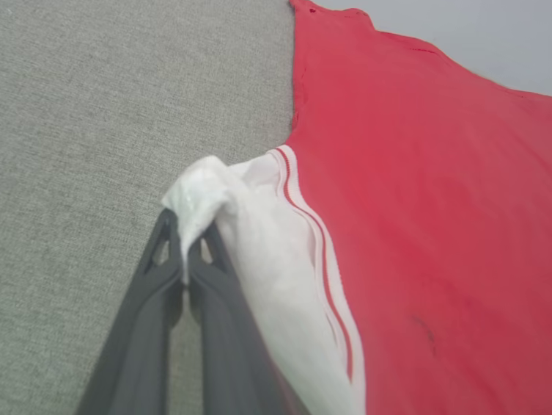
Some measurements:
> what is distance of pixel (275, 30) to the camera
31.9 centimeters
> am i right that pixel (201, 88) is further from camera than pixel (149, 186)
yep
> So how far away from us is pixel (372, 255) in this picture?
21.4 centimeters
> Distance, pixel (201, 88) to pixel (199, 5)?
12.2 centimeters
